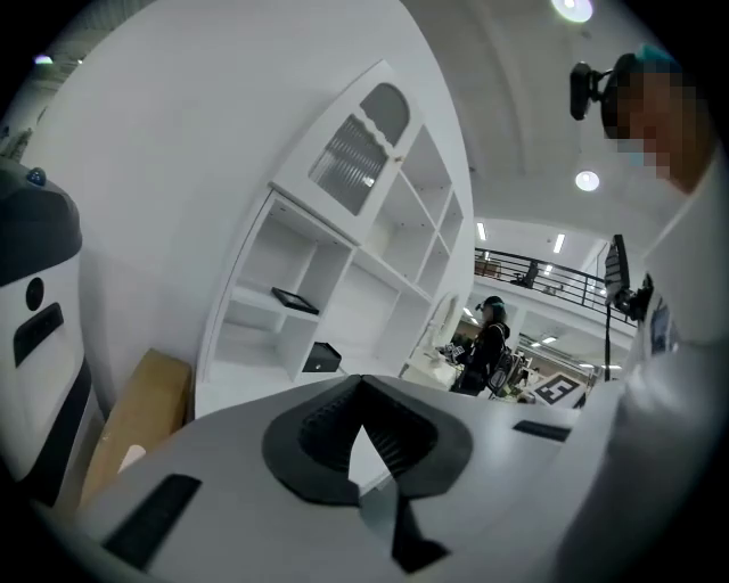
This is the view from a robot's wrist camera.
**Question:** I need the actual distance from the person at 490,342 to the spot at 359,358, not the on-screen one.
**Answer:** approx 113.8 cm

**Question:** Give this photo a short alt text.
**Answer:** Fisheye view of white shelves in a workspace

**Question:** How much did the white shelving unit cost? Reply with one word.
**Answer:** Unknown

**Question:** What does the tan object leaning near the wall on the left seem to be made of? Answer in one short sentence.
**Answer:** It seems to be made of cardboard.

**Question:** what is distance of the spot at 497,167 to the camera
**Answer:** Close to 332.7 cm.

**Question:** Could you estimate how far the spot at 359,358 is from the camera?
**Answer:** The camera is 98.5 cm from the spot at 359,358.

